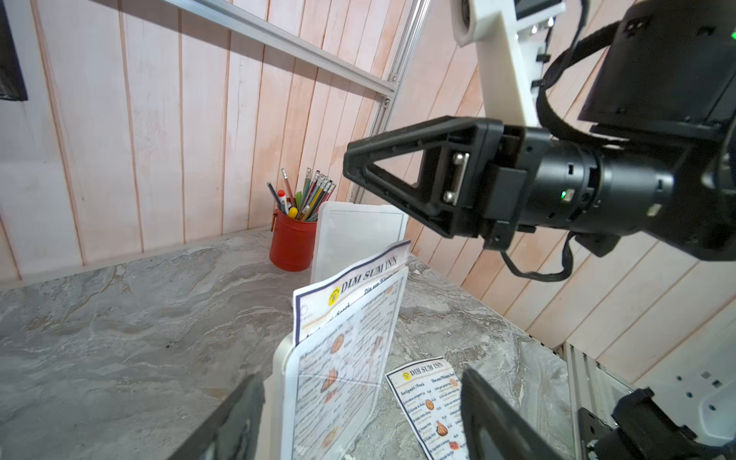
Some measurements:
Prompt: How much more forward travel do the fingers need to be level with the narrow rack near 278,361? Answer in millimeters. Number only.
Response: 43

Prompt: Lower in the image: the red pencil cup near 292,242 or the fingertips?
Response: The fingertips.

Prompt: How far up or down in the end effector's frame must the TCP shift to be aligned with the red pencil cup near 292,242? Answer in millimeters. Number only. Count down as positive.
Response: 152

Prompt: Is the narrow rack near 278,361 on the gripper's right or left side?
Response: left

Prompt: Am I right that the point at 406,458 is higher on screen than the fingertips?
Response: No.

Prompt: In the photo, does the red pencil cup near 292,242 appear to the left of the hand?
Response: Yes.

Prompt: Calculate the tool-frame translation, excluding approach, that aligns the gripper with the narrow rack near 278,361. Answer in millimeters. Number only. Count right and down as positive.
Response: -50, 43

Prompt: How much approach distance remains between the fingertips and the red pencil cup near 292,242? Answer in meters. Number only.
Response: 0.383

